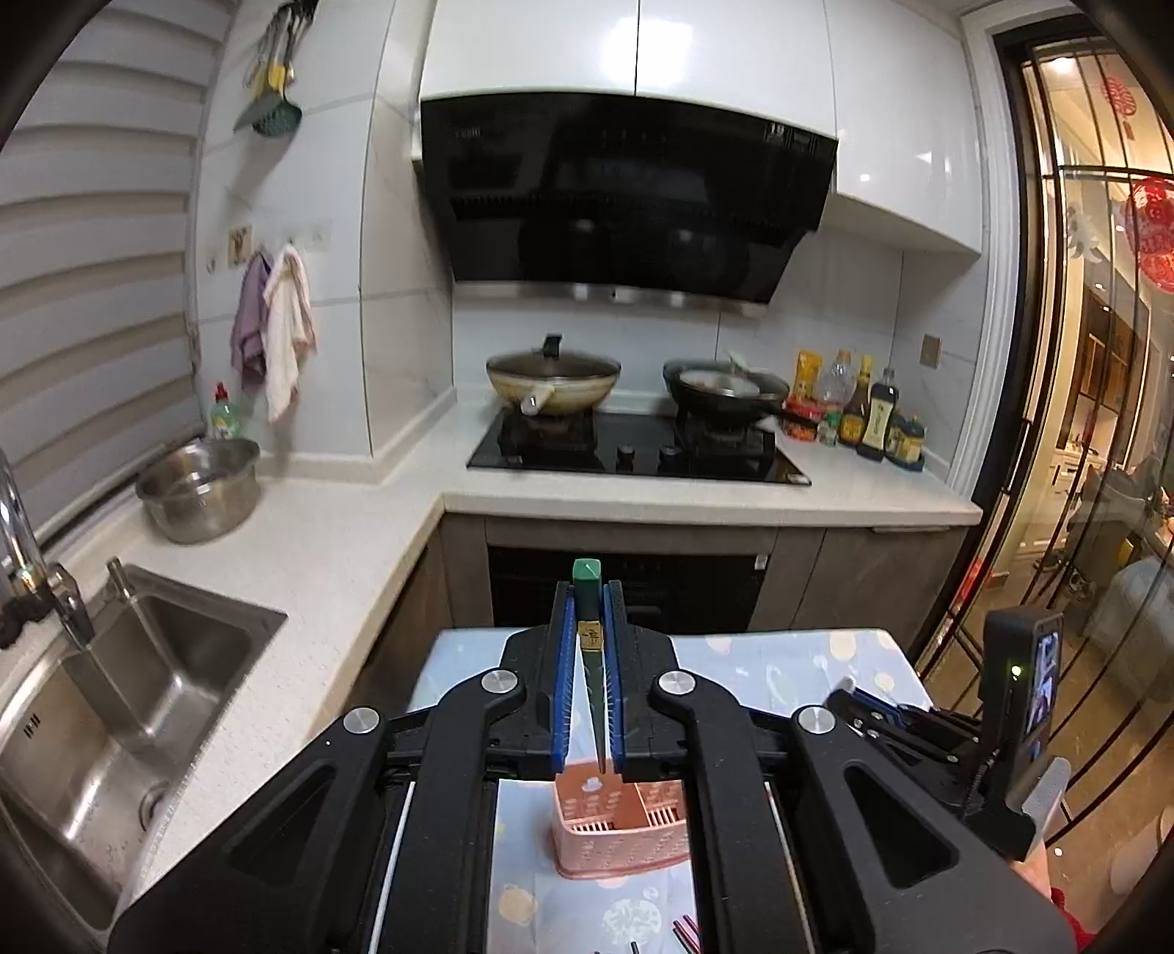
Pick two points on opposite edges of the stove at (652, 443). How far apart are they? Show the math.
Physical span ≈ 70.6 cm
Endpoints: (486, 434), (776, 450)
Span in the image = √((776 - 486)² + (450 - 434)²) = 290 px
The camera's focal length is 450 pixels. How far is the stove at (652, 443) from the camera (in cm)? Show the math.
Depth = focal length · physical span / span in the image = 450 · 70.6 / 290 = 109.6 cm
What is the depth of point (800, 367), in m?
1.27
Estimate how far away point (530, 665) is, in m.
0.09
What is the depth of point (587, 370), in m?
1.00
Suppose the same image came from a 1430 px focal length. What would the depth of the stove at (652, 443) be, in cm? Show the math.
Depth = focal length · physical span / span in the image = 1430 · 70.6 / 290 = 348.1 cm
